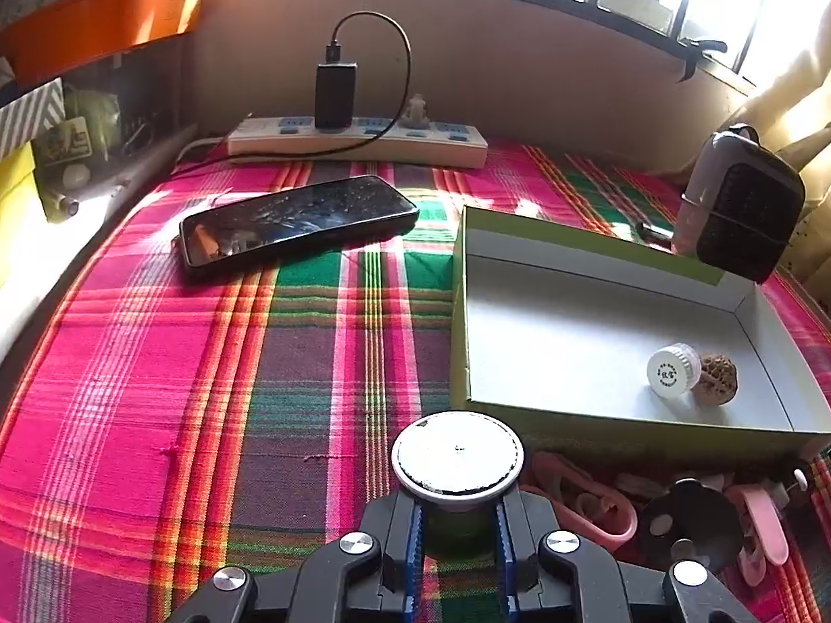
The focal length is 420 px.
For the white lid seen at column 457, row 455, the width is 3.4 cm.
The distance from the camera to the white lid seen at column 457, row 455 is 10.6 cm.
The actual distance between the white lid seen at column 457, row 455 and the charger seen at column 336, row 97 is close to 36.7 cm.
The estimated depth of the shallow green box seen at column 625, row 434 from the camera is 15.3 cm.
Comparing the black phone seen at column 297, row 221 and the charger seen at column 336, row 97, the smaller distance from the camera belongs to the black phone.
